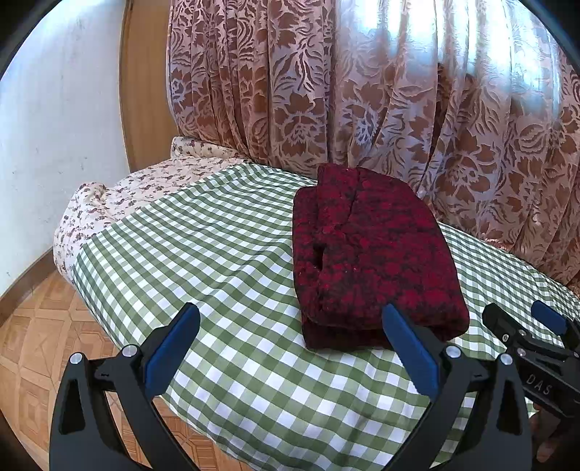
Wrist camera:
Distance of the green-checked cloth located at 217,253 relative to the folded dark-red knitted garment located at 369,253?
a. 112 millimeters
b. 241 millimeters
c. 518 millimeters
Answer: b.
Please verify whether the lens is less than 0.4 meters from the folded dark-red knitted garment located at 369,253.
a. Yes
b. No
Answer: a.
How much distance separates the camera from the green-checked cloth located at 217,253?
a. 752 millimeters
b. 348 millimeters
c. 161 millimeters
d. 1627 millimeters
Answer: b.
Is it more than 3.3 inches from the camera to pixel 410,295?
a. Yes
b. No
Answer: a.
